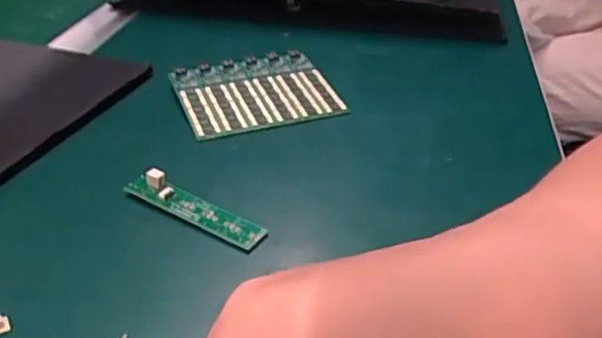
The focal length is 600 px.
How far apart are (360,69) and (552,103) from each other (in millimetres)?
592

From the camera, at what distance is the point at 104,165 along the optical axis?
0.350m

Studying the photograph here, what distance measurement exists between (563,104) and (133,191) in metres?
0.783

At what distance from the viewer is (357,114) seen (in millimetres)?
404

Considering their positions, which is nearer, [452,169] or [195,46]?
[452,169]

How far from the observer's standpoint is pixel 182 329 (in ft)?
0.813

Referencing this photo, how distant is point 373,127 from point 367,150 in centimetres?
2.6

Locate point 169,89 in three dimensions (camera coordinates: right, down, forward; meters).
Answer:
(-0.091, -0.055, 0.415)

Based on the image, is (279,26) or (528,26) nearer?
(279,26)

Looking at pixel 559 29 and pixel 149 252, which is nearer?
pixel 149 252

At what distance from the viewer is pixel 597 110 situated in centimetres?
90.1

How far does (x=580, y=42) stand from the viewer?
3.072 feet

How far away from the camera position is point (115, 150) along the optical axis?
1.196 ft

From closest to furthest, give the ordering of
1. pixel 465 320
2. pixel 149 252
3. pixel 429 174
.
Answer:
1. pixel 465 320
2. pixel 149 252
3. pixel 429 174

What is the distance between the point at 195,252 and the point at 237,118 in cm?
12.0

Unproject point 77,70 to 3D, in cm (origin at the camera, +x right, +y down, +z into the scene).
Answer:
(-16.0, -7.1, 43.0)

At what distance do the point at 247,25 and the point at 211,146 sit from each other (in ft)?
0.661

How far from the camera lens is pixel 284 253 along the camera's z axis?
0.950 ft

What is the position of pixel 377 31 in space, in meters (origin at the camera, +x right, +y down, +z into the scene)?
(0.066, -0.119, 0.517)

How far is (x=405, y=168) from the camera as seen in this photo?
0.355 m

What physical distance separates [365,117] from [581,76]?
2.050ft

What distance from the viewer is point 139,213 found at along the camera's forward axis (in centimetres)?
31.3

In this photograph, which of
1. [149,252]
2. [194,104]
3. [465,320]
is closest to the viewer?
[465,320]
